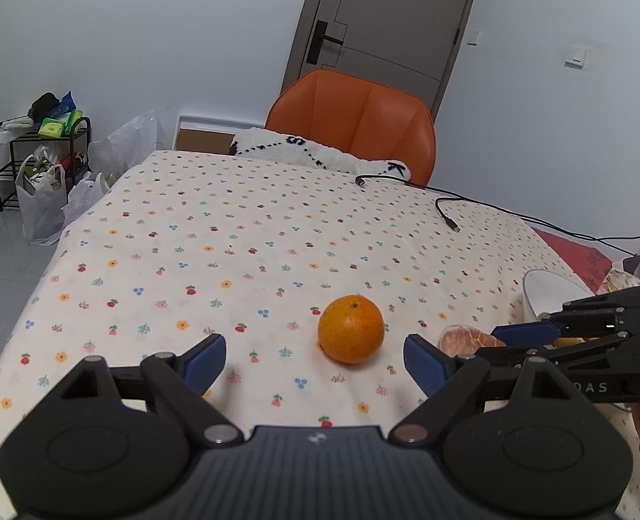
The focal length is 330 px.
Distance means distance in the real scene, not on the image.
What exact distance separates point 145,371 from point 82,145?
5.834 feet

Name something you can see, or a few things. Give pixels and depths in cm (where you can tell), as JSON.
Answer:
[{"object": "orange chair", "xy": [354, 123], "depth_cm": 88.8}, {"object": "black cable", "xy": [447, 219]}, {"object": "bowl", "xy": [550, 290], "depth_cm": 30.9}]

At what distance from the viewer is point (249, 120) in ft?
5.038

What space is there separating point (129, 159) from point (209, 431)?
5.022 feet

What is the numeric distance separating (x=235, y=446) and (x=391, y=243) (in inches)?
12.25

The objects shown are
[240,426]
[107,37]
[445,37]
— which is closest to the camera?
[240,426]

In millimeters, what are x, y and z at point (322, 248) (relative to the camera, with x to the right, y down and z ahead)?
(3, -10, 303)

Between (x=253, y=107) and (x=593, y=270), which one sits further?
(x=253, y=107)

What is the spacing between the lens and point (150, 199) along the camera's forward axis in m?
0.297

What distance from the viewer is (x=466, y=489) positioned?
0.041 m

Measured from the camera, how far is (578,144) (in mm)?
823

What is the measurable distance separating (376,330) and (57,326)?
200mm

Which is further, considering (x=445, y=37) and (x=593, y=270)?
(x=445, y=37)

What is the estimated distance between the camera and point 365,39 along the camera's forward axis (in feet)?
4.500

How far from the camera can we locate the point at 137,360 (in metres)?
0.155

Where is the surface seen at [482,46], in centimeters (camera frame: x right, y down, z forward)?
(84.6, -110.4, 125.6)

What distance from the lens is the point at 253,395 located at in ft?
0.529

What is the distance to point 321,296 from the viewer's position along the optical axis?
0.803ft
